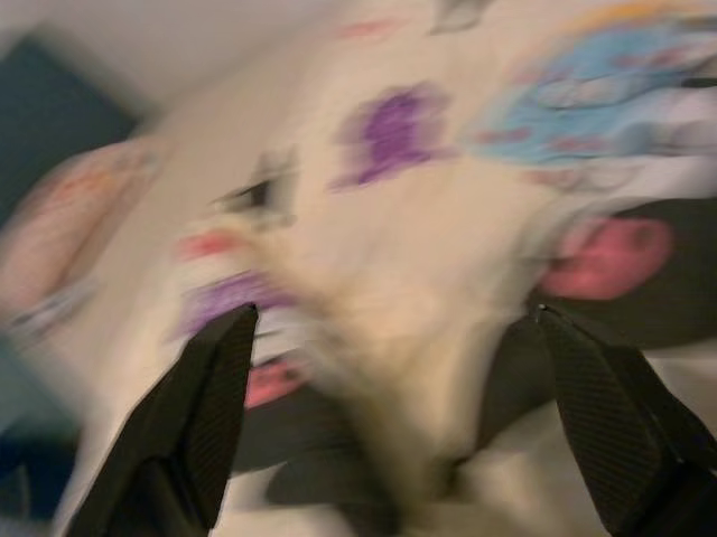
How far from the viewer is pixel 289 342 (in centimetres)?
25.3

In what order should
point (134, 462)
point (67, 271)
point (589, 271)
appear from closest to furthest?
point (134, 462)
point (589, 271)
point (67, 271)

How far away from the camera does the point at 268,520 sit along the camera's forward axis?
0.174 m

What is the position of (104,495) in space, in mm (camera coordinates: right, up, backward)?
(-34, -31, -61)

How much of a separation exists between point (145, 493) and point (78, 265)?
1176 millimetres

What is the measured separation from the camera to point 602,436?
84 mm

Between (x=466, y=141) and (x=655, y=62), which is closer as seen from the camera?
(x=655, y=62)

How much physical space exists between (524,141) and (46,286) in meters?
1.138

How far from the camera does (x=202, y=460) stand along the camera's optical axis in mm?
74

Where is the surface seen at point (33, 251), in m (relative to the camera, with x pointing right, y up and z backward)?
(-0.740, 0.026, -1.022)

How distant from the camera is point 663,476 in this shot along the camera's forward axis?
0.069 meters

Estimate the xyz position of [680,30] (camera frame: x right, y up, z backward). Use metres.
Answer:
(0.149, 0.108, -0.210)

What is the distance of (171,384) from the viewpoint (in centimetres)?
7.7

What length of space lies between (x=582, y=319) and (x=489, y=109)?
23.2 centimetres

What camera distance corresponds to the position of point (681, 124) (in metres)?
0.176

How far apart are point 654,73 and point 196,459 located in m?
0.240

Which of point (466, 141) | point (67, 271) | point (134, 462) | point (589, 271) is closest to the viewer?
point (134, 462)

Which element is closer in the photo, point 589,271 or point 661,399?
point 661,399

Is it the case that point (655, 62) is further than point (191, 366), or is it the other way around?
point (655, 62)

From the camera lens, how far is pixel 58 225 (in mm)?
1037

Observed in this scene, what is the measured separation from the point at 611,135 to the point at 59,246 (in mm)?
1161

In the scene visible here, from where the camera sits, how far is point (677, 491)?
6.8 centimetres

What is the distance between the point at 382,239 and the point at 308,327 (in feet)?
0.228
